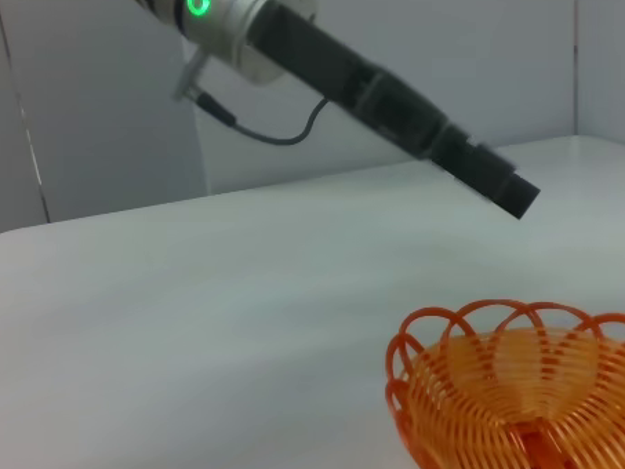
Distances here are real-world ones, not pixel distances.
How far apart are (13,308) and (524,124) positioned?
538 millimetres

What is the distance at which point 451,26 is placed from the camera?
0.816 meters

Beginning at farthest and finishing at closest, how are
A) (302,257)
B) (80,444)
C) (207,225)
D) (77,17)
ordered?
(77,17)
(207,225)
(302,257)
(80,444)

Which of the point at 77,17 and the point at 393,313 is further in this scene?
the point at 77,17

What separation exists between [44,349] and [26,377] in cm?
3.4

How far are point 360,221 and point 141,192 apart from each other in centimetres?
51.0

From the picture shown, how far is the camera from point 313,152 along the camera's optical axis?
820 millimetres

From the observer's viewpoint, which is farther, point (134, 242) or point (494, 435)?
point (134, 242)

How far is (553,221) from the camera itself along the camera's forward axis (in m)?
0.612

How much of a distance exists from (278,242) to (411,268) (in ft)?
0.417

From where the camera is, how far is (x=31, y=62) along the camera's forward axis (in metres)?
1.026

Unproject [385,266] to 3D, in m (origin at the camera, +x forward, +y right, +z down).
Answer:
(0.563, 0.049, 0.022)

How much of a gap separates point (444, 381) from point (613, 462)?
0.078m

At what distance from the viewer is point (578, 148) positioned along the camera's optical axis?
0.817 meters

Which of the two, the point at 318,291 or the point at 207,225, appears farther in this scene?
the point at 207,225

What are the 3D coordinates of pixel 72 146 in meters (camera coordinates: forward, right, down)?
(1.064, -0.298, -0.109)

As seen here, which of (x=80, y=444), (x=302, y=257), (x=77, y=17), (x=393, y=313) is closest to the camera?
(x=80, y=444)

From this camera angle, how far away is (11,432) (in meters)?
0.407

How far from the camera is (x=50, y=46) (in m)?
1.024

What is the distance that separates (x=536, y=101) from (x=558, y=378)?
0.553m

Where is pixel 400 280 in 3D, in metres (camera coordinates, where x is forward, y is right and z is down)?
(0.534, 0.057, 0.030)

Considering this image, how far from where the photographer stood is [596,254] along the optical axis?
1.772 feet

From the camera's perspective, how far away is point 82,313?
0.542m
